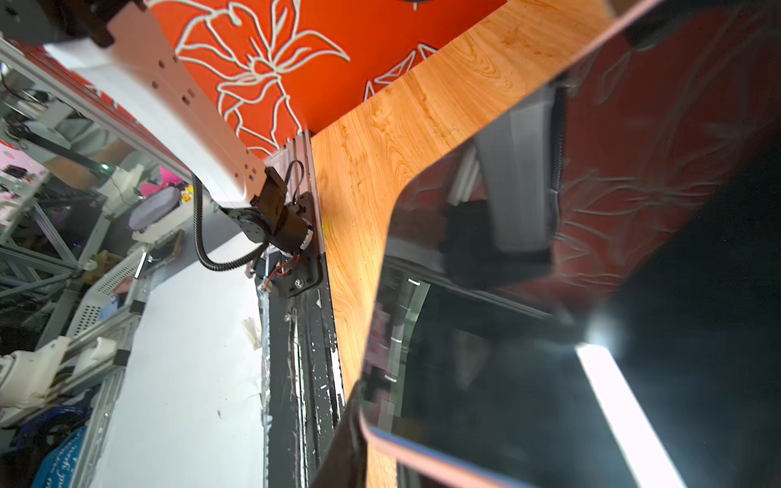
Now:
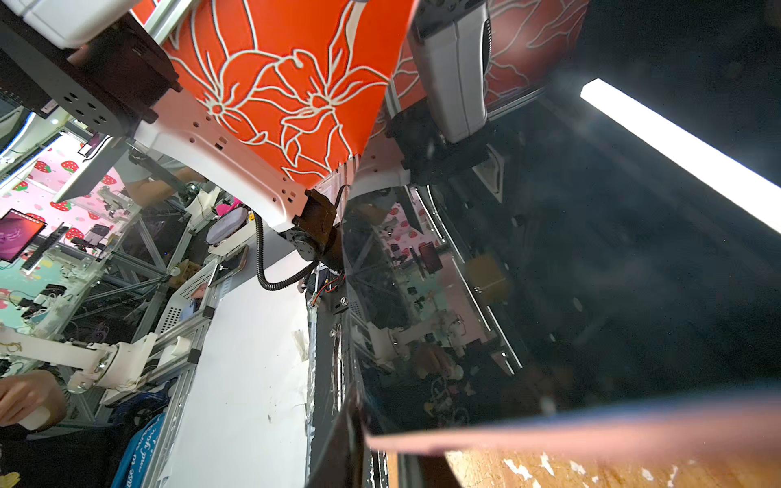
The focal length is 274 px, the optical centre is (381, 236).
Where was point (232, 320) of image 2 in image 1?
[168, 313]
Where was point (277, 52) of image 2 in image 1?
[208, 4]
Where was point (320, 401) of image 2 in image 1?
[277, 389]
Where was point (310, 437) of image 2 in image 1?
[267, 426]
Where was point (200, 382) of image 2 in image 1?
[132, 385]
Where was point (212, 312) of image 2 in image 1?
[142, 306]
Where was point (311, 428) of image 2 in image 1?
[268, 418]
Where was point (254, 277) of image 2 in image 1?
[192, 264]
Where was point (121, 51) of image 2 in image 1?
moved
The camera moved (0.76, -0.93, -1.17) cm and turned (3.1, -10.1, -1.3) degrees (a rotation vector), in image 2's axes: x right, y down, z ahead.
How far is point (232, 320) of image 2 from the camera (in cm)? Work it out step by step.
Same point in image 1: (168, 313)
Lens distortion: small
With the camera's turn undone = (168, 313) rotated by (-3.1, 10.1, 1.3) degrees = (233, 316)
Disparity in y = 316 - 320 = -4 px, too small to triangulate
Depth by eye ~ 65.3 cm
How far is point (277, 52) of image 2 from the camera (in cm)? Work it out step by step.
Same point in image 1: (208, 4)
Lens distortion: small, but non-square pixels can throw off triangulation
Depth by eye ~ 55.2 cm
